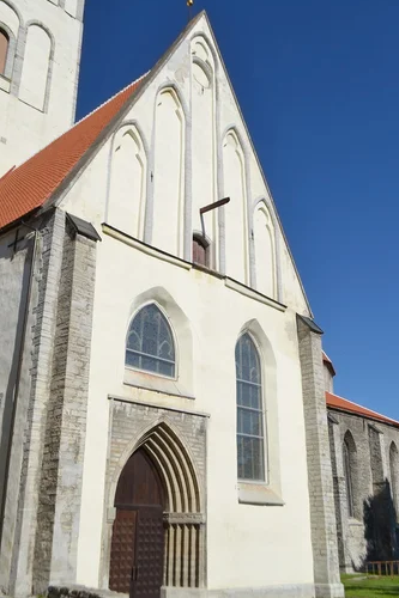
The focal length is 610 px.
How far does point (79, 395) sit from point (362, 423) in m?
18.7

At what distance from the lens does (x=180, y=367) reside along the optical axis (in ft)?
44.1

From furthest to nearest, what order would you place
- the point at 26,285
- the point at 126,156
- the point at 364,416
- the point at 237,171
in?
1. the point at 364,416
2. the point at 237,171
3. the point at 126,156
4. the point at 26,285

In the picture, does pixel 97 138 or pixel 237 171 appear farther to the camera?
pixel 237 171

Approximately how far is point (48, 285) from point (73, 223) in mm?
1303

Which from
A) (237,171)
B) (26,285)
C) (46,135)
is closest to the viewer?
(26,285)

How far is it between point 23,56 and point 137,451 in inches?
639

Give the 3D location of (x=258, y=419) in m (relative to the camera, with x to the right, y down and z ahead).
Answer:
(1.45, 2.98, 15.12)

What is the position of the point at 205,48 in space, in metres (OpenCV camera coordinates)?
(0.17, -7.19, 17.46)

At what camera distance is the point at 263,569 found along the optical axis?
13.3 m

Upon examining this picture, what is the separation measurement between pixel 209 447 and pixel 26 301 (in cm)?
496

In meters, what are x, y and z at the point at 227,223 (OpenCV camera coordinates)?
(0.72, -2.00, 16.08)

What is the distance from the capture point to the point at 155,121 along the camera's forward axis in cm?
1474

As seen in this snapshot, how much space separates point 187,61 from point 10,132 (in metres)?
7.30

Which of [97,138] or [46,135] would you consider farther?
[46,135]

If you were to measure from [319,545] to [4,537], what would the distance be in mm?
8022

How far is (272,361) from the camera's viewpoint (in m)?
15.8

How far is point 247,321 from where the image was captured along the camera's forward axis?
602 inches

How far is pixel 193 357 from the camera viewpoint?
44.1ft

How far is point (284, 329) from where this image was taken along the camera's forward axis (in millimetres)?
16459

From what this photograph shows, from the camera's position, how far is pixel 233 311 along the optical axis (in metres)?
14.9

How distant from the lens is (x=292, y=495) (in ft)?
48.4

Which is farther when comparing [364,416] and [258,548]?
[364,416]
